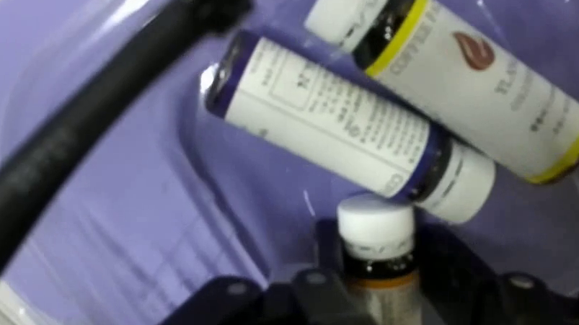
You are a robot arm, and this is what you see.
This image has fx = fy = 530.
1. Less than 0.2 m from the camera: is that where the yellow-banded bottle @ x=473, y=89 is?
yes
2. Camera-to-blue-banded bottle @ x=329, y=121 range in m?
0.137 m
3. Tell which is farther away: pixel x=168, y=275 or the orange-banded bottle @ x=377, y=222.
pixel x=168, y=275
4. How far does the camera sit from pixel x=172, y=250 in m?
0.175 m
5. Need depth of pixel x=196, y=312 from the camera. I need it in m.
0.109 m
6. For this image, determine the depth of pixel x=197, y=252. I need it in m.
0.175 m
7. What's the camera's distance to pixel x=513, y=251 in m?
0.170 m
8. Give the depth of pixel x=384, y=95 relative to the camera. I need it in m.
0.153 m
